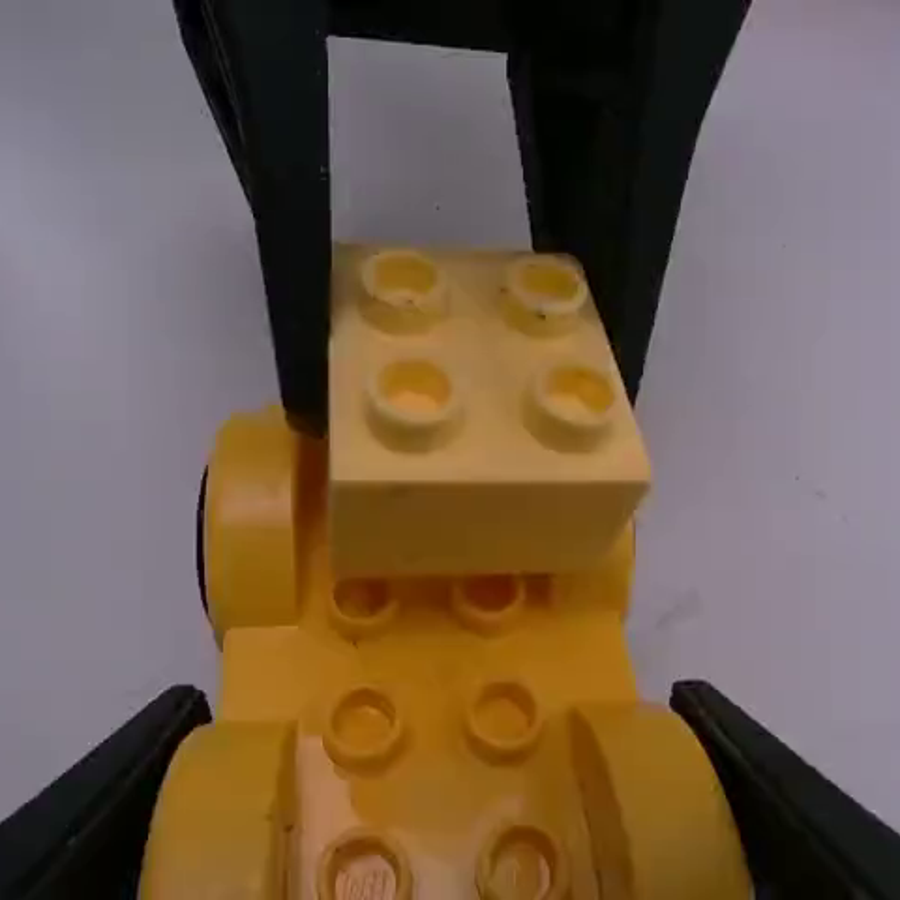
**How wide must the gripper open to fit around the block located at x=488, y=450? Answer in a sentence.**
It measures about 1.3 inches.

**Find the distance between the block located at x=488, y=450 and the camera. Answer in a sentence.**
I'd estimate 2.9 inches.

